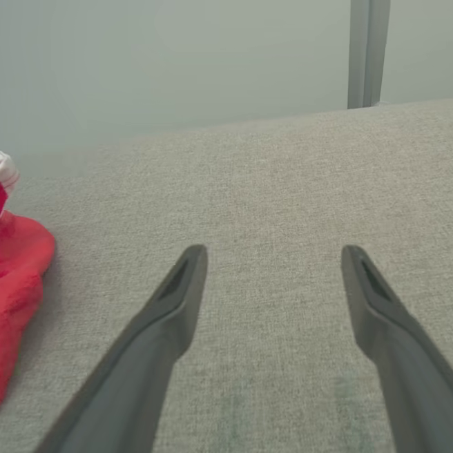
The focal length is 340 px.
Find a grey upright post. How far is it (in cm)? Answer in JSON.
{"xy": [368, 51], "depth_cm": 55.3}
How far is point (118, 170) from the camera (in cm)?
29.3
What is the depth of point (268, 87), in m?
0.581
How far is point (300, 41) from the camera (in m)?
0.539
